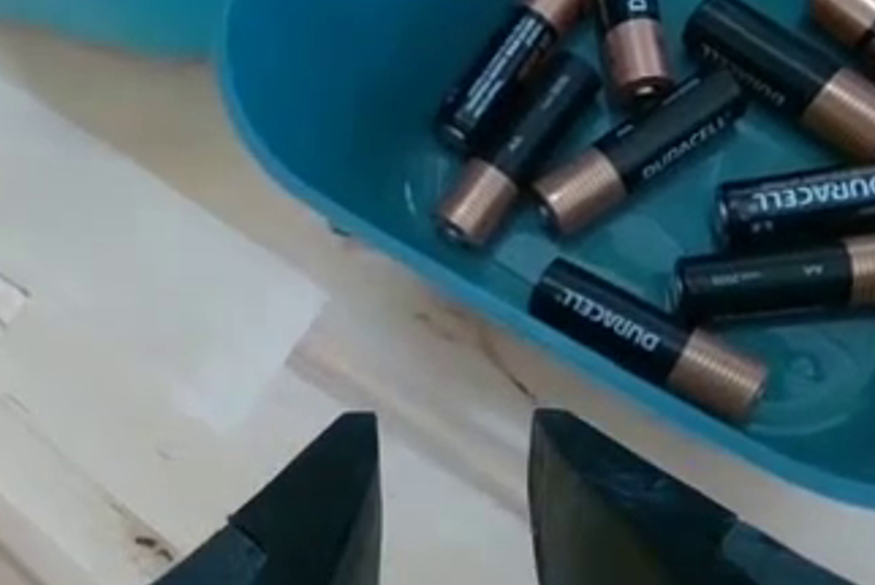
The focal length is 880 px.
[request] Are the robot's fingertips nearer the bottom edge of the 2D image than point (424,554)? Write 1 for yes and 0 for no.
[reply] 0
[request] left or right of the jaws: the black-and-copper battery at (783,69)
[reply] right
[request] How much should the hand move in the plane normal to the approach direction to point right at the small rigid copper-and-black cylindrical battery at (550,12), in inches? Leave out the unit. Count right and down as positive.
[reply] 1.3, -1.9
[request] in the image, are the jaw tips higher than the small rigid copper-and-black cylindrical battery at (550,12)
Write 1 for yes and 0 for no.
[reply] 0
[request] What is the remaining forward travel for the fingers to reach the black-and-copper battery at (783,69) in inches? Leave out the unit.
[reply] 3.9
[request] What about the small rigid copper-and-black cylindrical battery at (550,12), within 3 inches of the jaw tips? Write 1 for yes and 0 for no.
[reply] 0
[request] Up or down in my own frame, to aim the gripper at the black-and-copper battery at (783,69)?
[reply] up
